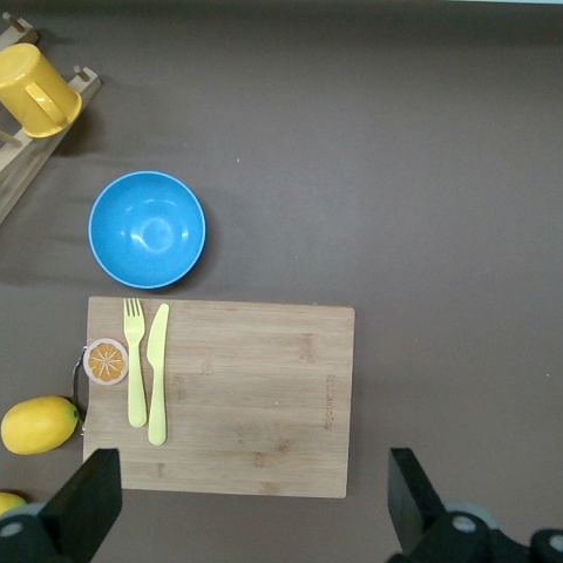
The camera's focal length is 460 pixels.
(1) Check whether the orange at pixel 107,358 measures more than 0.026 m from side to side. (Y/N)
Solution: Y
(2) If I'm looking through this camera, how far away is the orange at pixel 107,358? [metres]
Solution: 0.557
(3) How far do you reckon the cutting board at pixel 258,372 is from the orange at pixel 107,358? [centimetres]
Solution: 18.7
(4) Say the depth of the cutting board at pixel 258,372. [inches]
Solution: 22.1
